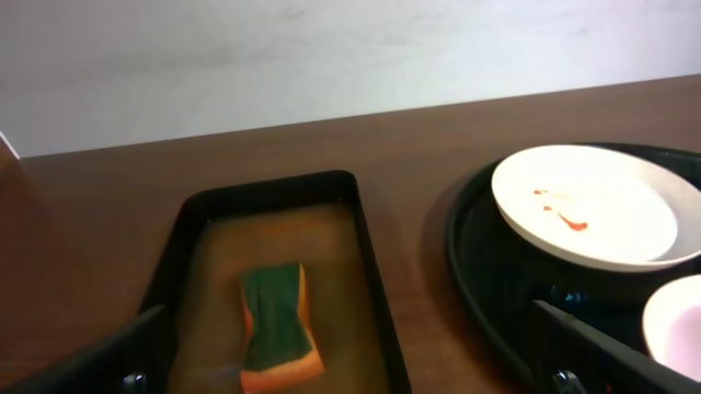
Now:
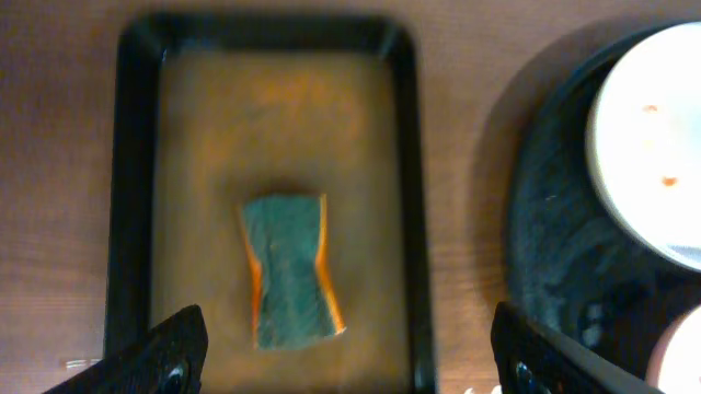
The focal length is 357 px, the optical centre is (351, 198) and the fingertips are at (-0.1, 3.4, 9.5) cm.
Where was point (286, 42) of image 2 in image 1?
[280, 204]
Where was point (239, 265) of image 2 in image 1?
[238, 332]
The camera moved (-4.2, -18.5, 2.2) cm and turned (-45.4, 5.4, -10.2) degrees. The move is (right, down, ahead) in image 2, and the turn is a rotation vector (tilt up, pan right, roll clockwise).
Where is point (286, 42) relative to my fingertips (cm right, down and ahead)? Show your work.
Match in image 1: (280, 204)
Lens distortion: small
With the camera's turn undone = (280, 204) rotated by (45.4, -5.4, 10.2) degrees = (238, -184)
Parallax in y = -184 − 42 = -226 px
Pixels from centre = -184 − 198 = -382 px
Depth = (focal length × move down − pixels from centre × move ahead) ÷ parallax = (357 × (-18.5) − (-382) × 2.2) ÷ (-226) = (-6604.5 − (-840.4)) ÷ (-226) = -5764.1 ÷ (-226) = 25.5 cm
Right of the camera = (x − centre x) × depth ÷ focal length = (286 − 351) × 25.5 ÷ 357 = -4.6 cm
Down from the camera = (y − centre y) × depth ÷ focal length = (42 − 198) × 25.5 ÷ 357 = -11.1 cm
Offset = (right, down, depth) − fingertips = (-4.6, -11.1, 25.5) − (-0.1, 3.4, 9.5) = (-4.5, -14.5, 16.0) cm
Between the fingers? no
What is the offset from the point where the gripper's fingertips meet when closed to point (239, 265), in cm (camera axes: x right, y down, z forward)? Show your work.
Match in image 1: (238, 332)
Lens distortion: small
With the camera's turn undone = (238, 332) rotated by (45.4, -5.4, 10.2) degrees = (194, 4)
Parallax in y = 4 − 265 = -261 px
Pixels from centre = 4 − 198 = -194 px
Depth = (focal length × move down − pixels from centre × move ahead) ÷ parallax = (357 × (-18.5) − (-194) × 2.2) ÷ (-261) = (-6604.5 − (-426.8)) ÷ (-261) = -6177.7 ÷ (-261) = 23.7 cm
Right of the camera = (x − centre x) × depth ÷ focal length = (239 − 351) × 23.7 ÷ 357 = -7.4 cm
Down from the camera = (y − centre y) × depth ÷ focal length = (265 − 198) × 23.7 ÷ 357 = 4.4 cm
Offset = (right, down, depth) − fingertips = (-7.4, 4.4, 23.7) − (-0.1, 3.4, 9.5) = (-7.3, 1.0, 14.2) cm
Between the fingers? no
